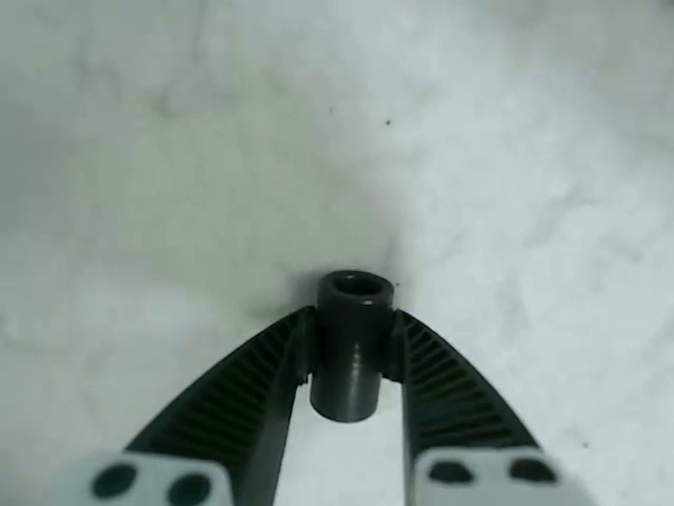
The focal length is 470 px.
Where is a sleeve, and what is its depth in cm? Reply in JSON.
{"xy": [350, 358], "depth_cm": 12.4}
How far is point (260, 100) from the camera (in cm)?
11.8
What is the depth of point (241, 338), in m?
0.142
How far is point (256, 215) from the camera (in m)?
0.129
